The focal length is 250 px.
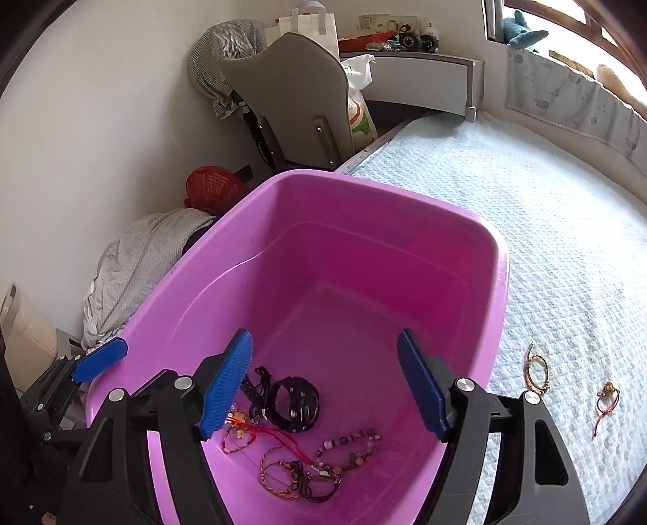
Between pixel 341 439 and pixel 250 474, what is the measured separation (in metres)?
0.133

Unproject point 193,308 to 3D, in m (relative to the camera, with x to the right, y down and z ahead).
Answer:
(-0.133, 0.034, 0.224)

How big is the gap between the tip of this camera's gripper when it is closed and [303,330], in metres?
0.224

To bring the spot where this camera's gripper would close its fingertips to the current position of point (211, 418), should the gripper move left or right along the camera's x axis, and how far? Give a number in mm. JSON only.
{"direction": "left", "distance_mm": 40}

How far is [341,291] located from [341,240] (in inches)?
3.97

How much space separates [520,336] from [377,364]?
0.732 feet

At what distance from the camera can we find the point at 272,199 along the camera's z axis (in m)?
0.261

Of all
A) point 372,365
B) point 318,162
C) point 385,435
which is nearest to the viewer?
point 385,435

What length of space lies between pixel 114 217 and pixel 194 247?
97.0 cm

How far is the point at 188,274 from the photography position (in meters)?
0.210

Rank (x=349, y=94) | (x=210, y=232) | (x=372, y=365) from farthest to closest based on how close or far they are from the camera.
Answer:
1. (x=349, y=94)
2. (x=372, y=365)
3. (x=210, y=232)

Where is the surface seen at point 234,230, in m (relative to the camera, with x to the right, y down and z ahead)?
(-0.091, -0.045, 0.238)

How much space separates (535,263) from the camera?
1.095 feet

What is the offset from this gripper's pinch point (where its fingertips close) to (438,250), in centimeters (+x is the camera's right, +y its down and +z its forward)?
(10.8, -6.0, 9.0)

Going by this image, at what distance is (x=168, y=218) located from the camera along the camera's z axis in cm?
75.2

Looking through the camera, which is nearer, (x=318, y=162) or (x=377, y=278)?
(x=377, y=278)

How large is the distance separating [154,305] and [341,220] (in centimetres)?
21.1

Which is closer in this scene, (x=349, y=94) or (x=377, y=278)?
(x=377, y=278)

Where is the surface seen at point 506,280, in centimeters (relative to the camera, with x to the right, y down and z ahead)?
(12.8, 0.3, 14.2)

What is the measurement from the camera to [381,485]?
20.7 centimetres

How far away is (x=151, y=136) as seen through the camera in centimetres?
73.1

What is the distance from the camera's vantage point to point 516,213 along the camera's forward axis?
408 mm

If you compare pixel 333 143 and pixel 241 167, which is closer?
pixel 333 143

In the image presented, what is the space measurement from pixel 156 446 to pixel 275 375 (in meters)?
0.187

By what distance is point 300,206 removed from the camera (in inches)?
10.93

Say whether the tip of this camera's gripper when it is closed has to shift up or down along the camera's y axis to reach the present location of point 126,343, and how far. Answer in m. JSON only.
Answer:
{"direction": "down", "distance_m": 0.024}

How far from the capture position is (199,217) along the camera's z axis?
763 millimetres
